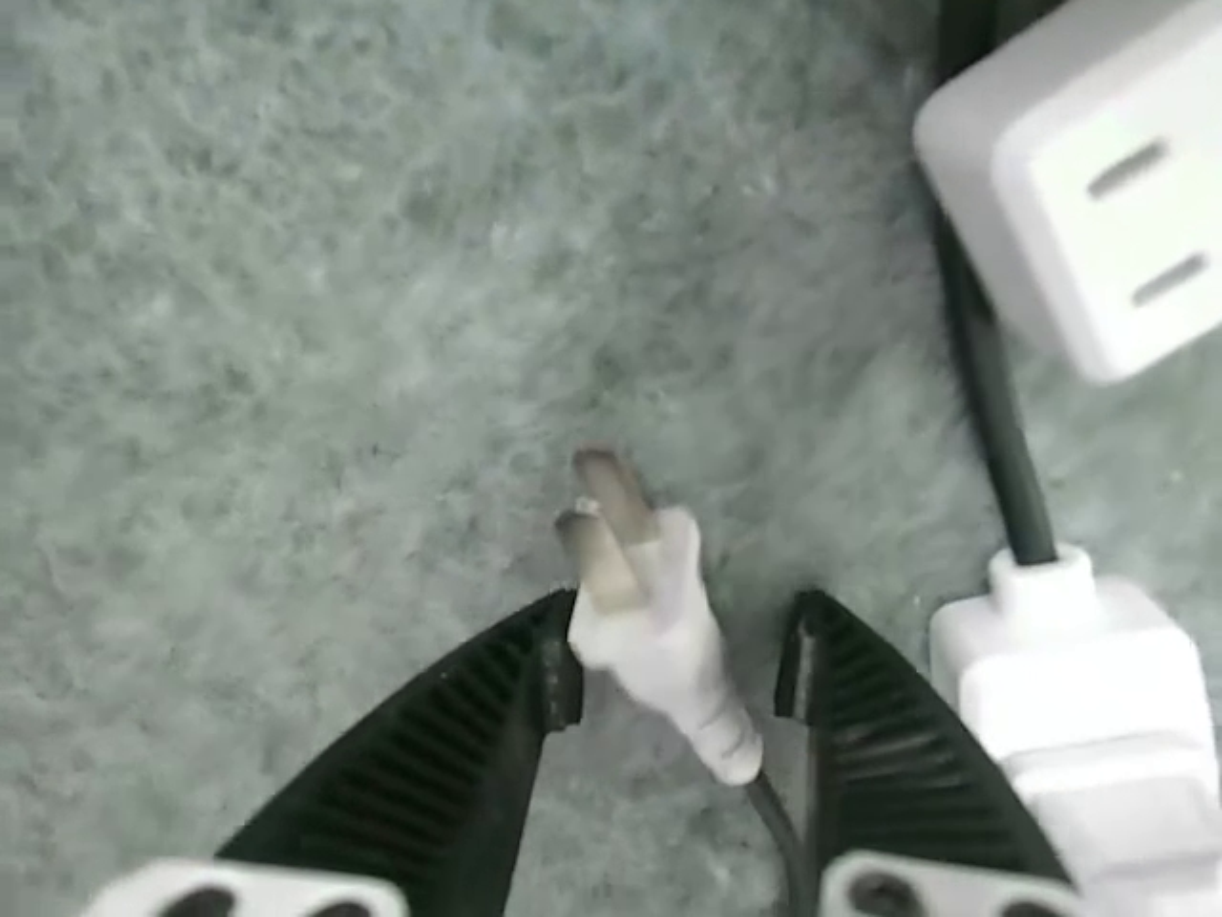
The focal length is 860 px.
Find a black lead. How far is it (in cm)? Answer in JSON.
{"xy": [993, 383], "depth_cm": 10.5}
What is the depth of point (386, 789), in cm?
8.9
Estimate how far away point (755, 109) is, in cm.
9.3
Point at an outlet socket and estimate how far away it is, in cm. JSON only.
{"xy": [1089, 182], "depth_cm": 7.4}
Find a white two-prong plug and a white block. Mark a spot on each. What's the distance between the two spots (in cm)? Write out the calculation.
White two-prong plug: pixel (648, 608), depth ≈ 10.4 cm
White block: pixel (1070, 709), depth ≈ 10.5 cm
Difference across the image ≈ 5.3 cm
Depth difference = 10.5 - 10.4 = 0.1 cm
Distance = √(difference across the image² + depth difference²) = √(5.3² + 0.1²) = 5.3 cm
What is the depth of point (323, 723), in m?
0.137
